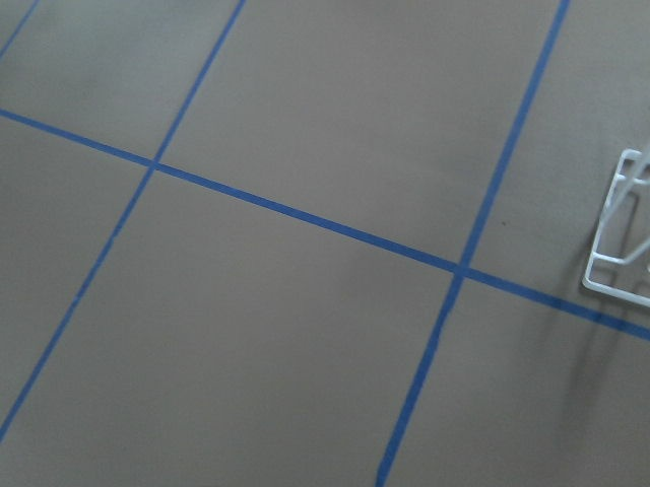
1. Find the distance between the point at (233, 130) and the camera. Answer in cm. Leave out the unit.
57.3
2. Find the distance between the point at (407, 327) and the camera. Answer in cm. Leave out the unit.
43.7
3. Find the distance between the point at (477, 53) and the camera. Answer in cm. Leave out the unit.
51.5
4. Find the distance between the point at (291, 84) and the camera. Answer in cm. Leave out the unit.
57.2
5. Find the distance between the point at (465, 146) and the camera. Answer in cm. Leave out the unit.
48.2
